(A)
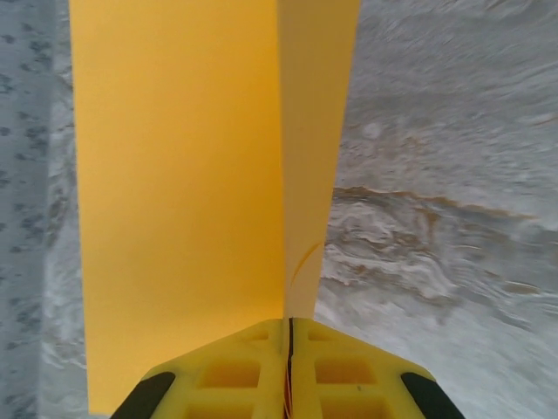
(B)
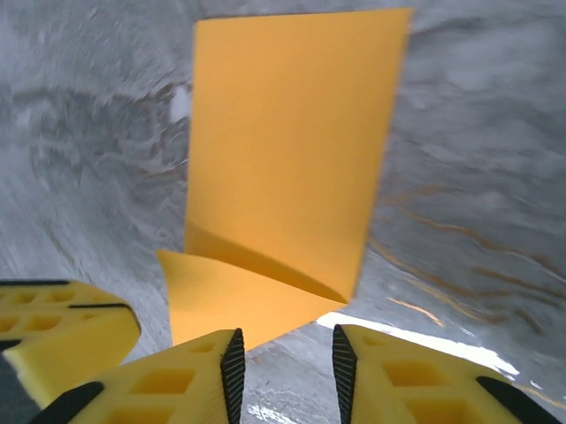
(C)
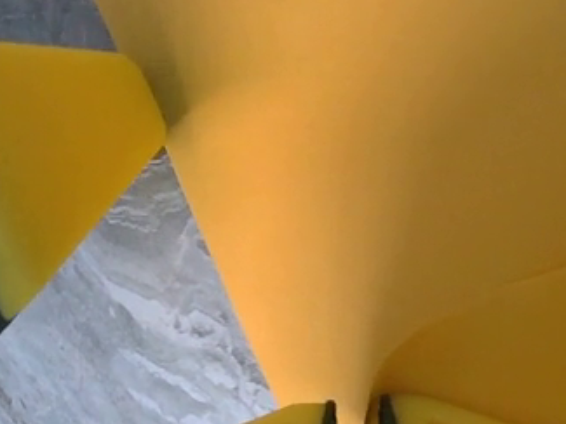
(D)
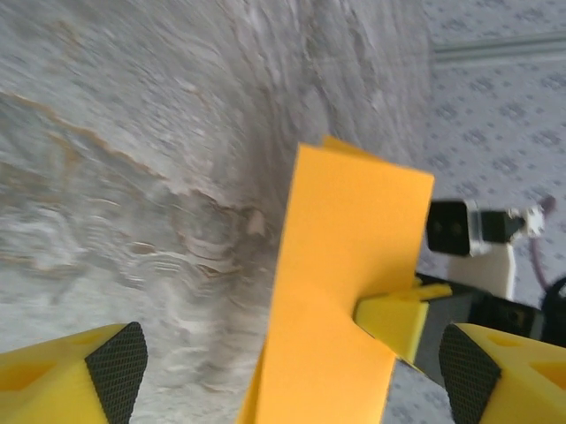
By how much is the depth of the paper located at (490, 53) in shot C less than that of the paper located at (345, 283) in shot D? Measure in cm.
13.7
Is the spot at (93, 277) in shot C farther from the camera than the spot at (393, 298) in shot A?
nope
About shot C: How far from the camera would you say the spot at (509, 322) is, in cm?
7.5
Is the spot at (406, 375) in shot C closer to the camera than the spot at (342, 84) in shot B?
yep
